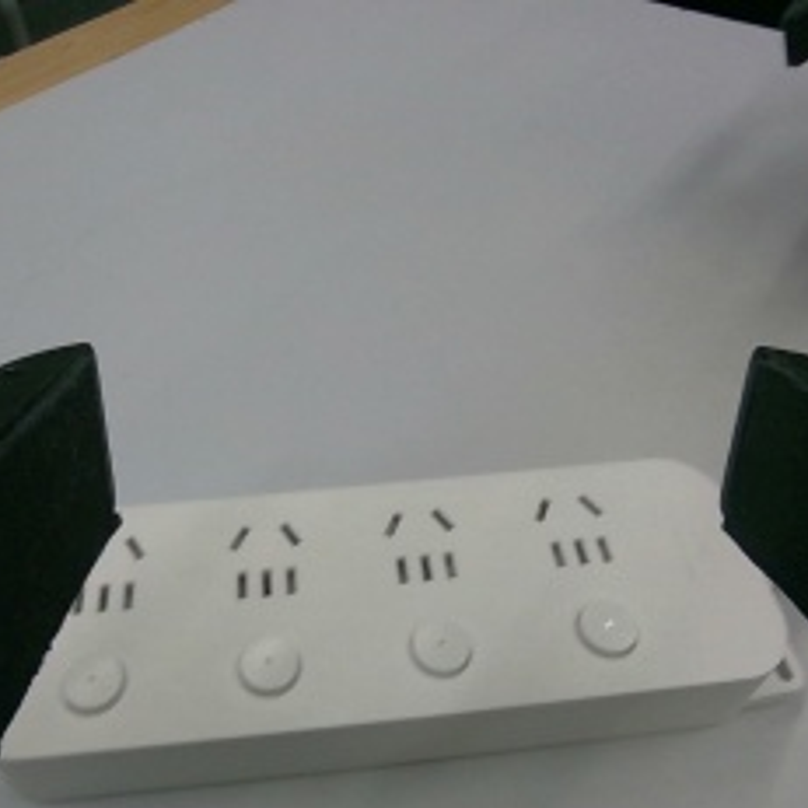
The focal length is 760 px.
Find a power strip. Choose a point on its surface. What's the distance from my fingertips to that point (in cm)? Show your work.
Where the fingertips would meet: at (397, 387), depth ~ 10.8 cm
Power strip: at (383, 624), depth ~ 19.2 cm
Ahead = object depth - fingertip depth = 19.2 - 10.8 = 8.4 cm
Right of the fingertips ~ 0.0 cm
Down from the fingertips ~ 5.6 cm
Distance = sqrt(ahead**2 + right**2 + down**2) = sqrt(8.4**2 + 0.0**2 + 5.6**2) = 10.1 cm
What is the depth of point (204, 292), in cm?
33.0
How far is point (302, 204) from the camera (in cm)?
37.4
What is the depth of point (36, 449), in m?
0.082
